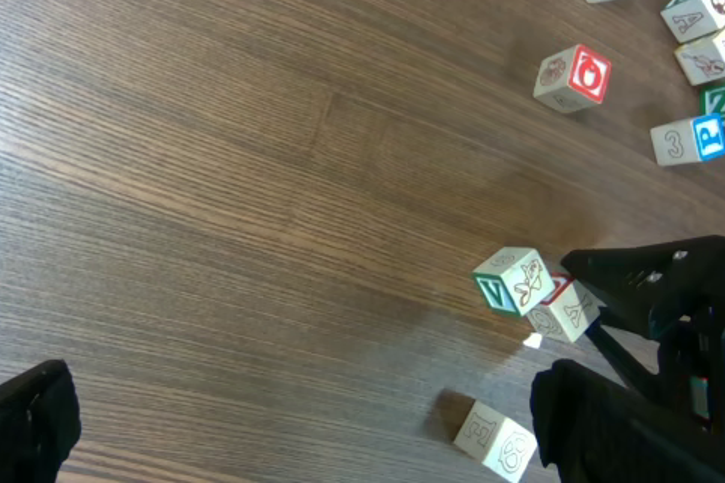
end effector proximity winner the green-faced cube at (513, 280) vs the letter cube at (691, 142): the green-faced cube
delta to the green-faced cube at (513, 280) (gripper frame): right by 119 mm, down by 88 mm, forward by 168 mm
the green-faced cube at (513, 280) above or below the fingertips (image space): above
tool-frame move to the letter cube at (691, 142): right by 266 mm, down by 32 mm, forward by 256 mm
